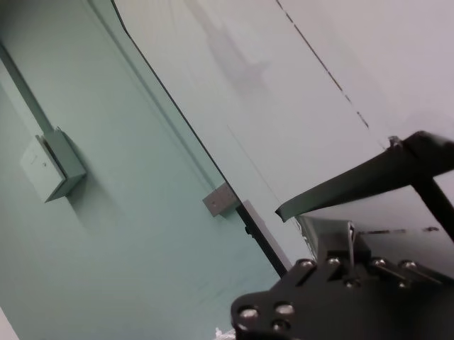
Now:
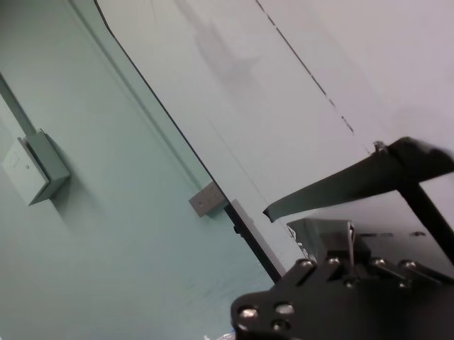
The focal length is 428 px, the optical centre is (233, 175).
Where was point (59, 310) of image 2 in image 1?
[73, 306]
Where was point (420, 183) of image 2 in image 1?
[434, 177]
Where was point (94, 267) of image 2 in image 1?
[108, 264]
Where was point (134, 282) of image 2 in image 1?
[146, 281]
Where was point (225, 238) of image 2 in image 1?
[237, 238]
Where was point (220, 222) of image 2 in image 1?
[233, 222]
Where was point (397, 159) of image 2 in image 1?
[412, 153]
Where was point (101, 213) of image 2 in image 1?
[115, 211]
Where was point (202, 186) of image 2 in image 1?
[216, 186]
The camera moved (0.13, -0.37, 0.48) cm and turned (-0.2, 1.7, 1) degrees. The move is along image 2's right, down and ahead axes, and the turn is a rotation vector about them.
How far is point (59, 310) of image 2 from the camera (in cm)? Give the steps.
Same point in image 1: (73, 306)
Lens distortion: small
Without the rotation = (73, 306) rotated by (0.2, -1.7, -1) degrees = (61, 309)
Parallax in x = 61 − 59 = 2 px, too small to triangulate
Estimated depth ≈ 226.2 cm
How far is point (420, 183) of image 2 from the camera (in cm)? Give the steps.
Same point in image 1: (434, 177)
Lens distortion: small
Without the rotation = (434, 177) rotated by (0.2, -1.7, -1) degrees = (419, 172)
Parallax in y = 172 − 183 = -11 px
Pixels from centre = 172 − 175 = -3 px
Depth = (focal length × move down − pixels from centre × move ahead) ÷ parallax = (428 × (-0.37) − (-3) × 0.48) ÷ (-11) = (-158.36 − (-1.44)) ÷ (-11) = -156.92 ÷ (-11) = 14.3 cm
